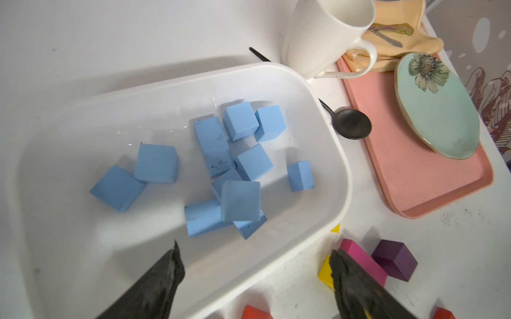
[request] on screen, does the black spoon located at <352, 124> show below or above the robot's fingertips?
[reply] Above.
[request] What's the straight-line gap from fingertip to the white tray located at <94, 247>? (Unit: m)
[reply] 0.152 m.
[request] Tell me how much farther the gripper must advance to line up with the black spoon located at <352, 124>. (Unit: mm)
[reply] 192 mm.
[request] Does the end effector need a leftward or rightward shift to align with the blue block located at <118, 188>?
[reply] Left.
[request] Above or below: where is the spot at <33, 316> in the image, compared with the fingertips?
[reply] Below.
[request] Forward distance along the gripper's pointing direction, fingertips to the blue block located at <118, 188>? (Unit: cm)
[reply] 7.1 cm.
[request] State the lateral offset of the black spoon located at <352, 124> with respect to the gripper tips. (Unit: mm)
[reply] Right 144 mm.
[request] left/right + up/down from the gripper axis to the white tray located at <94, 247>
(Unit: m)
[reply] Left 0.138 m, then down 0.048 m.
